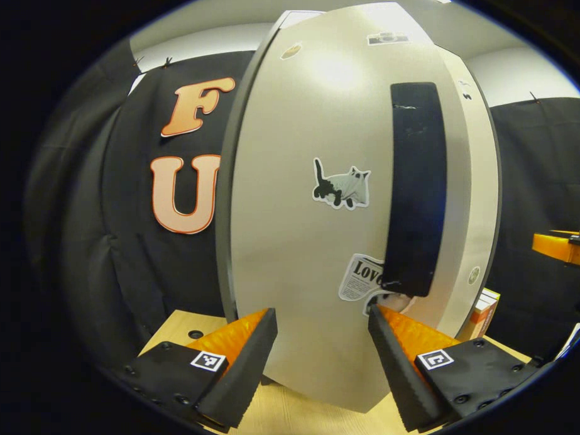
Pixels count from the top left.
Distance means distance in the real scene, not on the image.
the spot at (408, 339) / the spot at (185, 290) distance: 0.856 m
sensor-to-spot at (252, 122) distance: 0.216 m
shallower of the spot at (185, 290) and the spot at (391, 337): the spot at (391, 337)
